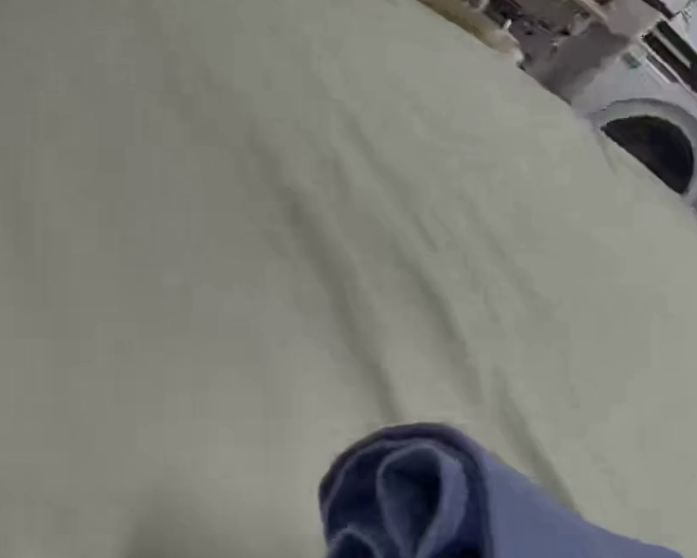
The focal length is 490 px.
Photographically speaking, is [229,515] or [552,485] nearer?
[229,515]

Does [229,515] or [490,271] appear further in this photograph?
[490,271]

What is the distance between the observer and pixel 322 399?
208 millimetres

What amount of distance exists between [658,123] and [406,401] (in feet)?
4.46

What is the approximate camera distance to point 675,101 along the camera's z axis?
43.98 inches

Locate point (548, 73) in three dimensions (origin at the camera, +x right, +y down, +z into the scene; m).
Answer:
(0.555, -0.674, 1.412)

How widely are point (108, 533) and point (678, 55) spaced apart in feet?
4.76

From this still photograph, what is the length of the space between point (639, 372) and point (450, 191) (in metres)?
0.21

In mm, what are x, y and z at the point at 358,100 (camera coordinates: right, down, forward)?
(0, -148, 408)

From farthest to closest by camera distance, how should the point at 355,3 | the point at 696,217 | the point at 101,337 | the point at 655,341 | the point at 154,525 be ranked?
the point at 696,217, the point at 355,3, the point at 655,341, the point at 101,337, the point at 154,525

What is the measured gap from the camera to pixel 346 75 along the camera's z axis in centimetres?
43.0

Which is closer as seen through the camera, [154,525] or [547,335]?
[154,525]

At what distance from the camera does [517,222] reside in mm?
398

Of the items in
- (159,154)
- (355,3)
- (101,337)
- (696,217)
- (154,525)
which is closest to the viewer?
(154,525)

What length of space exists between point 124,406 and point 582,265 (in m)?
0.38

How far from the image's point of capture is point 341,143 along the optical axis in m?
0.35

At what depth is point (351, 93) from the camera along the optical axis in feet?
1.35

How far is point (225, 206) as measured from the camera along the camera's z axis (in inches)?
10.22

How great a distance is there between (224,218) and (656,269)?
1.616 feet

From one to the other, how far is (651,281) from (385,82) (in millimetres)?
350

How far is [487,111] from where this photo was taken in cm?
56.0

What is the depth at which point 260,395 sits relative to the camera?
7.82 inches

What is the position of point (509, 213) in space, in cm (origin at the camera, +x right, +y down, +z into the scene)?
(13.0, -5.8, 40.1)
